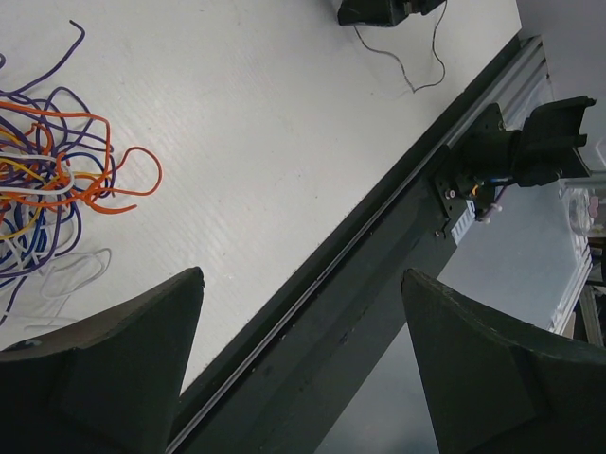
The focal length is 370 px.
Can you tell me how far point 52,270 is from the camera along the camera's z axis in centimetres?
23.5

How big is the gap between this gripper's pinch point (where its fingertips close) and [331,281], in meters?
0.238

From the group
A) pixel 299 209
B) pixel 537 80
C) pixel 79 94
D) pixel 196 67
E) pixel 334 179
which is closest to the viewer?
pixel 79 94

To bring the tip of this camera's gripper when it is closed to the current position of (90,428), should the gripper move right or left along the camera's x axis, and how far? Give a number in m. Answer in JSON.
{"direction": "left", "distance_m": 0.041}

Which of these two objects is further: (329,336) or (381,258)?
(381,258)

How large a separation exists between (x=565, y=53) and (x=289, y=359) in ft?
2.260

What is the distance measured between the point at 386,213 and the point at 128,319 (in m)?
0.368

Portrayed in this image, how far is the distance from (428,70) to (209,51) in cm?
29.1

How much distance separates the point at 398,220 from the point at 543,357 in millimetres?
386

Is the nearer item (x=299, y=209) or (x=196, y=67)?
(x=196, y=67)

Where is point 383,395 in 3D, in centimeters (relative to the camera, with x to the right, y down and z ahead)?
(9.5, 19.8, 44.8)

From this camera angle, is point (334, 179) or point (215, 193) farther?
point (334, 179)

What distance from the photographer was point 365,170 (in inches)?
15.85

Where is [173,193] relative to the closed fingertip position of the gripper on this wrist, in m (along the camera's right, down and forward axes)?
(-0.098, -0.047, 0.130)

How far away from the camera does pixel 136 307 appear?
10.0cm

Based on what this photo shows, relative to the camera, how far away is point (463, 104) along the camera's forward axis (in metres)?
0.519

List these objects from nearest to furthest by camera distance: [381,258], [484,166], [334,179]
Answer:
1. [334,179]
2. [381,258]
3. [484,166]

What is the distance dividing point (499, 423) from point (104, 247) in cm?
25.3

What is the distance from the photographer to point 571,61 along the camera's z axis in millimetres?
634

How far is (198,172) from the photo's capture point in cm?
29.0

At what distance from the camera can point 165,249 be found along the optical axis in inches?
10.97

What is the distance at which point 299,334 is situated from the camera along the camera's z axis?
36.2 cm

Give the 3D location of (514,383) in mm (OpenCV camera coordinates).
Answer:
(39, 28, 69)

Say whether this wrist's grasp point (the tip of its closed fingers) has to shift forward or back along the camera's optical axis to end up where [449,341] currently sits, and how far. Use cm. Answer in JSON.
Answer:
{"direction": "back", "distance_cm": 5.0}

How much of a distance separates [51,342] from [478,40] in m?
0.615

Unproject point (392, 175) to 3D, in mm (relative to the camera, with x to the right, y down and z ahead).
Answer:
(102, -67, 435)

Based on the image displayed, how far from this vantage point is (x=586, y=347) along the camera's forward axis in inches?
2.82
